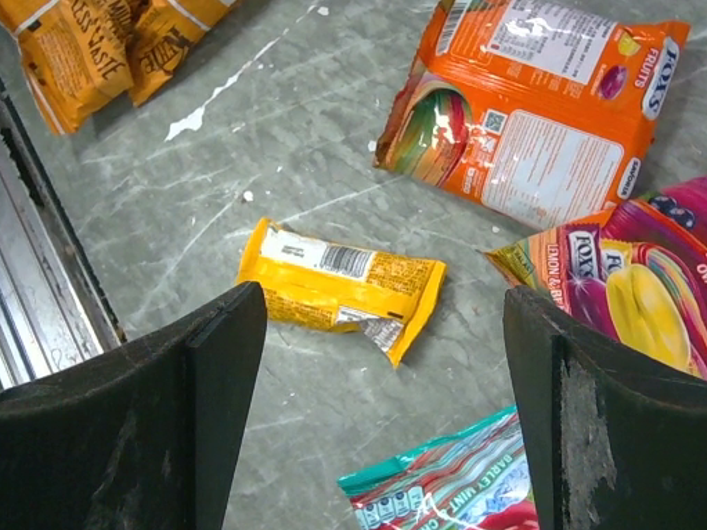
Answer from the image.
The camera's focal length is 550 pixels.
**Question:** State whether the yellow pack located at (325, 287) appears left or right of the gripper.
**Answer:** left

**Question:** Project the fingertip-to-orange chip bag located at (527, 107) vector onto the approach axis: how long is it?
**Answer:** 157 millimeters

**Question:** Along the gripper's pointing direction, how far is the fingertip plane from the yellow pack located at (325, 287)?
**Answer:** 96 millimeters

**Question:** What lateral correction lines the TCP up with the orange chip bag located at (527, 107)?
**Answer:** right: 69 millimeters

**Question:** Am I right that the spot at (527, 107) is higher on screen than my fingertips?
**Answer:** yes

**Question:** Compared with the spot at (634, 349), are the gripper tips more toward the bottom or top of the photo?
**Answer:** top

